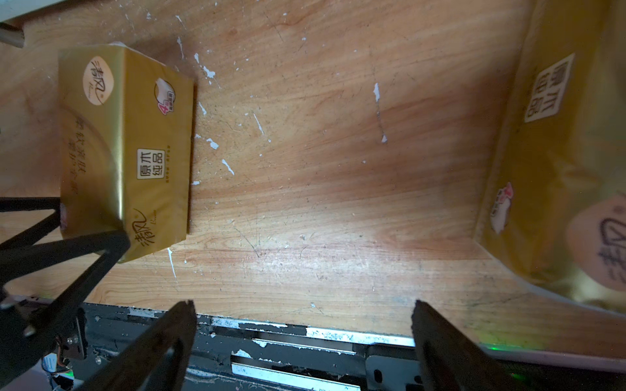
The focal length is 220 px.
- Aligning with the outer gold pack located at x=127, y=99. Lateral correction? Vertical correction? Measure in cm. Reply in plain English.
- To aim the arm at the outer gold pack located at x=127, y=99, jog it 13.5 cm left and 7.1 cm up.
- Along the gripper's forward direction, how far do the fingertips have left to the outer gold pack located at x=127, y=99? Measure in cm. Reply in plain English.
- Measured along the approach axis, the fingertips are short of the outer gold pack located at x=127, y=99 by 11.1 cm.
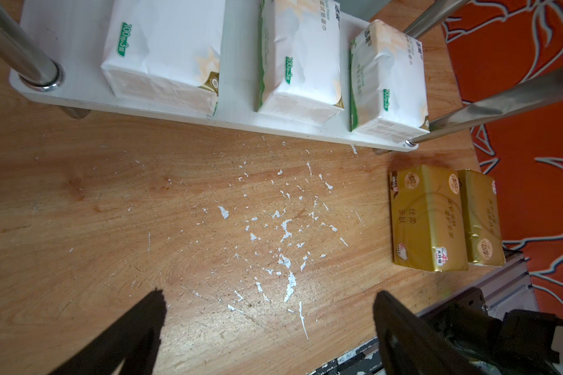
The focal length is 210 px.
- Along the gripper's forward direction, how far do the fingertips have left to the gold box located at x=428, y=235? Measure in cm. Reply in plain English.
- Measured along the approach axis, the fingertips are short of the gold box located at x=428, y=235 by 19.0 cm.
